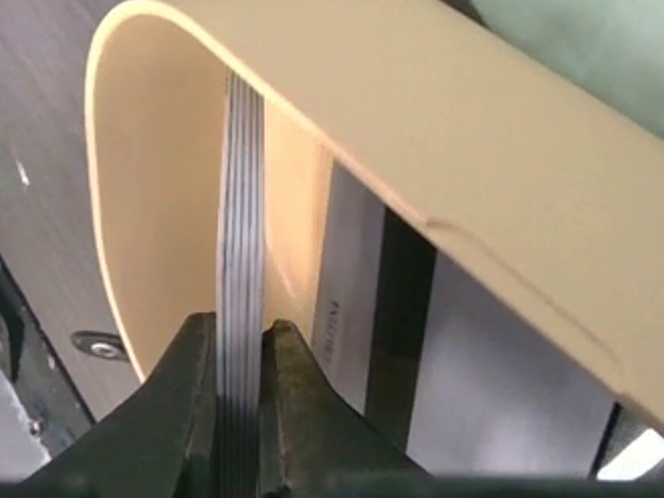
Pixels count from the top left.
Q: How much distance separates the camera from the point at (x=398, y=7)?
1) 79.0 cm
2) 42.9 cm
3) 12.7 cm
4) 23.3 cm
A: 3
Q: I'd like the distance from the camera to the point at (x=493, y=434).
1) 15.9 cm
2) 26.8 cm
A: 1
Q: In this picture, how far from the camera is the point at (x=620, y=146)?
1) 42.5 cm
2) 10.6 cm
3) 21.2 cm
4) 5.3 cm
A: 2
Q: Which of these is closer to the viewer: the point at (x=27, y=430) or the point at (x=422, y=408)?
1) the point at (x=27, y=430)
2) the point at (x=422, y=408)
A: 2
Q: Compute the depth of the point at (x=285, y=57) in camera coordinates.
1) 11.2 cm
2) 22.9 cm
A: 1
